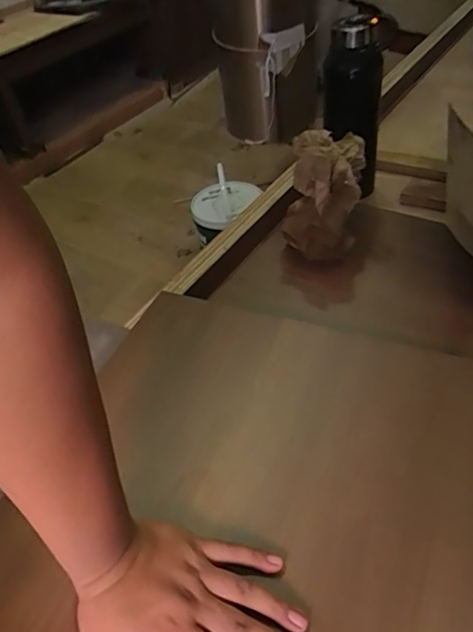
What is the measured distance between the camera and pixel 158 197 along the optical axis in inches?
65.40

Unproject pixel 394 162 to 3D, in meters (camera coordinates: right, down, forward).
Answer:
(0.294, -0.286, 0.937)

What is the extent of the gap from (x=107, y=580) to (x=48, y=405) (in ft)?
0.563

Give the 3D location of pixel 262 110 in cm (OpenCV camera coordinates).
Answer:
(10.0, -78.9, 194.0)

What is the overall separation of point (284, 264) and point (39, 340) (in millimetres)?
516

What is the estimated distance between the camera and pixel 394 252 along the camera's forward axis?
724 millimetres

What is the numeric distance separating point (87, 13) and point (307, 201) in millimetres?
1794

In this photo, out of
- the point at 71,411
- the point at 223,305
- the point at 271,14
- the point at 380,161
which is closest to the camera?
the point at 71,411

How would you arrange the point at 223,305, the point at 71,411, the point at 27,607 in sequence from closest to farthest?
the point at 71,411
the point at 27,607
the point at 223,305

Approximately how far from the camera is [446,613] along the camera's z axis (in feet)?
1.262

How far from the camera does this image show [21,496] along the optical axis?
323mm

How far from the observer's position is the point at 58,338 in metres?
0.271

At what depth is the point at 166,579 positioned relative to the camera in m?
0.371

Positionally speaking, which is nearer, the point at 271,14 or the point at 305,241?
the point at 305,241

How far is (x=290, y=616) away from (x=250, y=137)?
190.3 centimetres

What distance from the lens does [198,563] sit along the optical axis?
0.388 m

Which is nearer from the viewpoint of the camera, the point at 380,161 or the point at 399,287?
the point at 399,287

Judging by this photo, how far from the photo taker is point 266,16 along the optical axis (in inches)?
70.73

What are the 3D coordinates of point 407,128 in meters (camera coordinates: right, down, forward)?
(0.345, -0.377, 1.014)

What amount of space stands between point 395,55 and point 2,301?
91.85 inches

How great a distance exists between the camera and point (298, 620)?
1.211 ft

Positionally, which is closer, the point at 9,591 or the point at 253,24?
the point at 9,591
